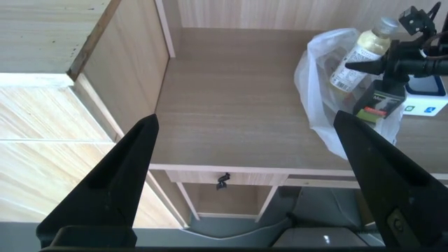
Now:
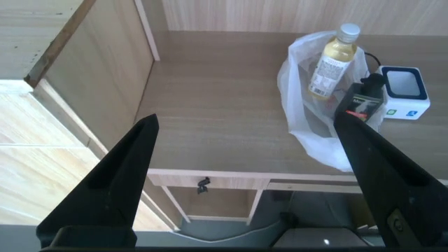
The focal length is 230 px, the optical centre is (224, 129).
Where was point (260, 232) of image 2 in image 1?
[267, 229]
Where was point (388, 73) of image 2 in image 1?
hidden
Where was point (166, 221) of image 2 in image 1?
[178, 218]
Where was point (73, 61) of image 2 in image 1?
[105, 56]
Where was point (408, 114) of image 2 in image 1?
[426, 110]
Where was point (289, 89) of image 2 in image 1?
[309, 86]
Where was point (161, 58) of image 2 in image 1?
[176, 55]
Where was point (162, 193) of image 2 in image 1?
[177, 190]
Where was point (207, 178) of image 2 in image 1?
[227, 174]
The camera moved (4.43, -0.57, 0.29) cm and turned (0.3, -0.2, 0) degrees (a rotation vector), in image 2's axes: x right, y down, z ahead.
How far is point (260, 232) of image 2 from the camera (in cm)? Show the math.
In image 1: (267, 229)
Lens distortion: small
With the camera's turn undone = (267, 229) rotated by (-0.3, 0.2, 0) degrees = (268, 231)
Shift in x = 268 - 260 = 8 px, too small to triangulate
Depth by eye: about 102.5 cm
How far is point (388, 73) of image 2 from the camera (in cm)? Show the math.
In image 1: hidden, so can't triangulate
Depth by eye: about 51.3 cm
